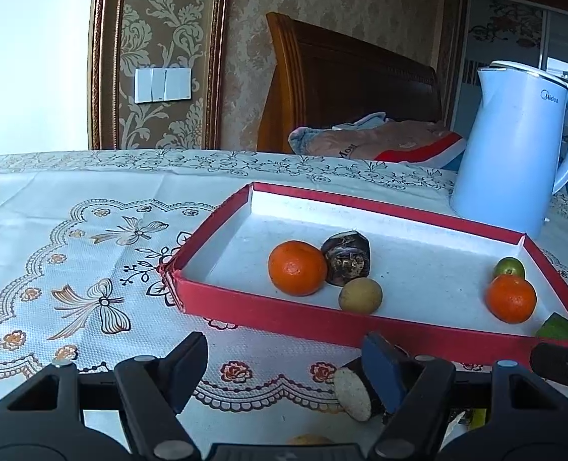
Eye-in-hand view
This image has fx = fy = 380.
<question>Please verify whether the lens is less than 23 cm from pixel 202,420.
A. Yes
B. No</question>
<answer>A</answer>
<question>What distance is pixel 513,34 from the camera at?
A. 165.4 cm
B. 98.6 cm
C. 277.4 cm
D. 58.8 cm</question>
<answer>C</answer>
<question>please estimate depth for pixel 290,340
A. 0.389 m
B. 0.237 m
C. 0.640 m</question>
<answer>B</answer>
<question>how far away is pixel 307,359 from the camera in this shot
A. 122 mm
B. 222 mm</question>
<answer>B</answer>
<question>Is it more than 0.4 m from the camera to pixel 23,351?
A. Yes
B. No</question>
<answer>B</answer>
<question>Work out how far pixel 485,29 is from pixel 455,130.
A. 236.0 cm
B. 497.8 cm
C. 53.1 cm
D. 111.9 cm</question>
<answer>D</answer>
